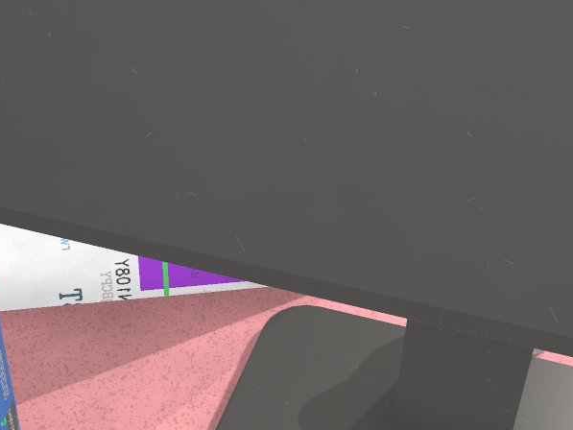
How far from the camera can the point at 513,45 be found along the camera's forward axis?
13.78 inches

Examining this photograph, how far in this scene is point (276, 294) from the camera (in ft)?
1.947

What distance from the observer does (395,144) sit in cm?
38.8

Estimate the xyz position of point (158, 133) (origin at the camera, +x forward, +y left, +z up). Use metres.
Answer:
(0.419, 0.052, 0.033)

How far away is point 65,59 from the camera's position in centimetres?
41.0

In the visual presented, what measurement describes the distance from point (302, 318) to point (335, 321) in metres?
0.018

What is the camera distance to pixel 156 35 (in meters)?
0.390

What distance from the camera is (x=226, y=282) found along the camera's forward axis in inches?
23.20

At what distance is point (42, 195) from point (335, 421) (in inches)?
7.10

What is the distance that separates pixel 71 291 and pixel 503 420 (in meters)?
0.248

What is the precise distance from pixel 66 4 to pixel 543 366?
1.017 feet

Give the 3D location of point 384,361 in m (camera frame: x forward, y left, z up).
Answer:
(0.541, -0.051, -0.077)

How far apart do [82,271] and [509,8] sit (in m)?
0.308

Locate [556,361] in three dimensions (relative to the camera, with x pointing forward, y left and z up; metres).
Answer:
(0.559, -0.146, -0.079)

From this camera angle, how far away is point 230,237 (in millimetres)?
441

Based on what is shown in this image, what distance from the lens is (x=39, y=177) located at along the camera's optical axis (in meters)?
0.453

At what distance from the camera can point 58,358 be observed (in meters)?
0.548
